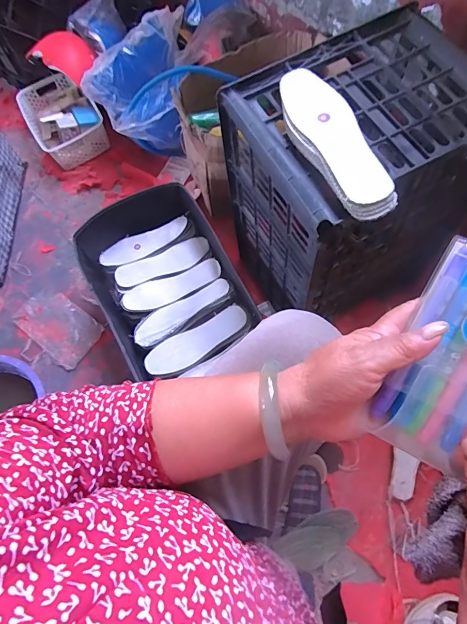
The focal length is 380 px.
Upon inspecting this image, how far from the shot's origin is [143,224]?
0.898m

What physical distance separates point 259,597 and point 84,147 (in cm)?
118.8

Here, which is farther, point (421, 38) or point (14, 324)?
point (14, 324)

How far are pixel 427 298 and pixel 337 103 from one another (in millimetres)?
333

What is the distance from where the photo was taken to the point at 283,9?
37.26 inches

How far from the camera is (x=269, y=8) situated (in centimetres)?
99.0

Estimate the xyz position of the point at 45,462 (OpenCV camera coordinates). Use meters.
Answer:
(-0.124, 0.099, 0.250)

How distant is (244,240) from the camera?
0.868m

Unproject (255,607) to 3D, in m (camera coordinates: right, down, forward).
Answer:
(0.014, 0.184, 0.237)

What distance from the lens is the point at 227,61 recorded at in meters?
0.876

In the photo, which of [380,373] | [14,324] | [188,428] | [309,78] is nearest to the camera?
[380,373]

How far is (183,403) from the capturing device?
0.295 meters

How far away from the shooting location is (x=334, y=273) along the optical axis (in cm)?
63.3

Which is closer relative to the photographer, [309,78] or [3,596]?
[3,596]

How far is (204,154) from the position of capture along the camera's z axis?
835mm

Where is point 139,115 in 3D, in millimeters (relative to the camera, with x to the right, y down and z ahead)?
(-236, -492, 951)

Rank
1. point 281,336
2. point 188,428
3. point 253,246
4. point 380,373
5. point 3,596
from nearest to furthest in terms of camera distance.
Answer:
point 3,596 → point 380,373 → point 188,428 → point 281,336 → point 253,246

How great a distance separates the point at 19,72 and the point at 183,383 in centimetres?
130.6

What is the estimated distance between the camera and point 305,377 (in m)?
0.274

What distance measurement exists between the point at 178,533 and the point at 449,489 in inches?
7.40

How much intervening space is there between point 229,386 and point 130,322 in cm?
58.6

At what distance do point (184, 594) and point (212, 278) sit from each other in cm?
66.7

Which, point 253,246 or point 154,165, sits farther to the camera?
point 154,165
